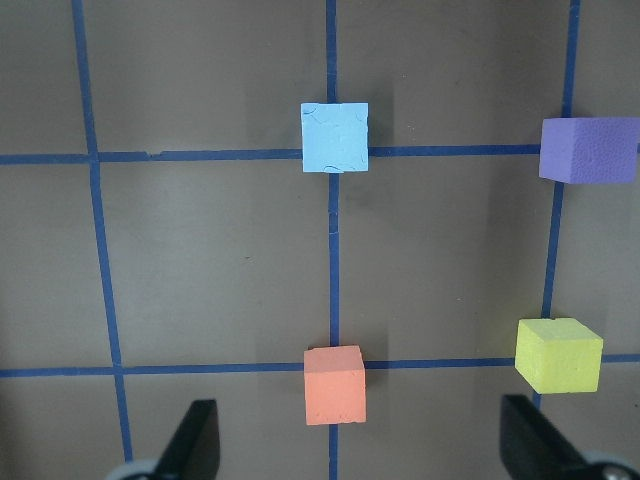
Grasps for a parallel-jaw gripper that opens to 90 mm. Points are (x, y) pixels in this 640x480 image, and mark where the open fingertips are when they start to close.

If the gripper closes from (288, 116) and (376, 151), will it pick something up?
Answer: Yes

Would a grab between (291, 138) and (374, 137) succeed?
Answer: Yes

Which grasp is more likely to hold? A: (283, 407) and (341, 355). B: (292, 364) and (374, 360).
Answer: B

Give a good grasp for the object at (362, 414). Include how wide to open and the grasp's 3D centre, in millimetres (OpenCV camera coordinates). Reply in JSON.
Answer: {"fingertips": [[296, 384], [371, 380]], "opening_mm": 81, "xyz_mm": [14, 150, 495]}

